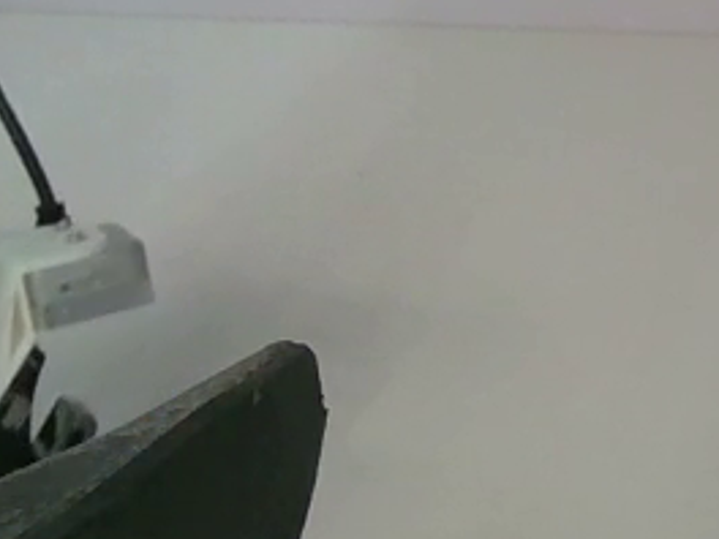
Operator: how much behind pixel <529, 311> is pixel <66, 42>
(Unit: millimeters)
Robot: 384
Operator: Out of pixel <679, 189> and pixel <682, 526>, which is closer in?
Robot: pixel <682, 526>
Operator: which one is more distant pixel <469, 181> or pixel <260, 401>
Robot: pixel <469, 181>
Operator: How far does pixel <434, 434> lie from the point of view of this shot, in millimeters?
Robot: 565
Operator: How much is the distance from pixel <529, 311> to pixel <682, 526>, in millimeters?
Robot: 161
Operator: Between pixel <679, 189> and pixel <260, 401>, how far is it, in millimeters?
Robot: 553
